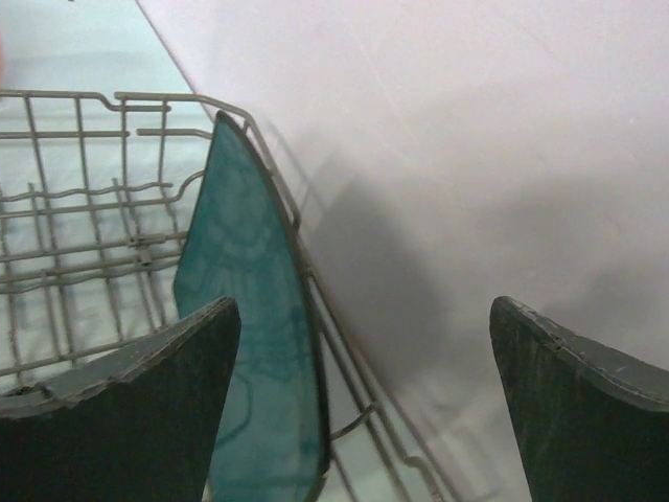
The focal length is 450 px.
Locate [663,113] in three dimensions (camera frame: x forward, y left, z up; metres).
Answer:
(0.159, -0.123, 0.051)

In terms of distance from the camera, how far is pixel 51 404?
69 millimetres

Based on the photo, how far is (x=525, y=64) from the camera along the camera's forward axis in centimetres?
19.8

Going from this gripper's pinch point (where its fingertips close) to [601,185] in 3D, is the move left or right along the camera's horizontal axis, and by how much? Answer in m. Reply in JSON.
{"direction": "right", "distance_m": 0.105}

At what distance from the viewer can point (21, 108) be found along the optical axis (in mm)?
417

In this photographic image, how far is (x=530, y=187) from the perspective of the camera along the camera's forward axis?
21.2cm

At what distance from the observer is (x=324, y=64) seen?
0.32 meters

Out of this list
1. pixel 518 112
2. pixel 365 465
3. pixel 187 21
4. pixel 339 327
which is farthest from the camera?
pixel 187 21

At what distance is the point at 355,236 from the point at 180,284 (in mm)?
128

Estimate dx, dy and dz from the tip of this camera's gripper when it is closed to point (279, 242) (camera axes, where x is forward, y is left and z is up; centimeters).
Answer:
(2.5, 3.0, 2.1)

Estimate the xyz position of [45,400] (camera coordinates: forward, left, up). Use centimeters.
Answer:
(7.1, 4.4, -2.3)

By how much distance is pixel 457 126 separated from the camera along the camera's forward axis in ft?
0.78

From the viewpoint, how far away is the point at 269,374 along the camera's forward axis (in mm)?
185

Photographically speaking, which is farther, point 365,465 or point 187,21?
point 187,21

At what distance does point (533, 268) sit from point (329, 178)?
174 millimetres

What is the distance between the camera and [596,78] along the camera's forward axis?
17.5 cm

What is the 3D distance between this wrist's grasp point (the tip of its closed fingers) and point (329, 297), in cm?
23.2

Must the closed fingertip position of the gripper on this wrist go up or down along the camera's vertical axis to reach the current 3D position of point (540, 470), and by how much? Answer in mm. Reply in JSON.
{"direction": "down", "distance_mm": 34}

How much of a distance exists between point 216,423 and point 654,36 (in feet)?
0.65

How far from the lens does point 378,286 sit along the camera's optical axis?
331mm

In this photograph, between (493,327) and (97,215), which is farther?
(97,215)

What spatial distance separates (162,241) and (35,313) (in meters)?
0.10

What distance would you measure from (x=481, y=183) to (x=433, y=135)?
0.04 meters

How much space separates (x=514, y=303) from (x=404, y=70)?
0.582ft

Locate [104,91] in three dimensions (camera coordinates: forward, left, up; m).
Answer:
(0.466, 0.231, 0.160)

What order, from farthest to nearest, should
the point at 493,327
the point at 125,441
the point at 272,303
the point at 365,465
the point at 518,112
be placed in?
1. the point at 365,465
2. the point at 518,112
3. the point at 272,303
4. the point at 493,327
5. the point at 125,441

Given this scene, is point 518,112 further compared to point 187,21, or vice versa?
point 187,21
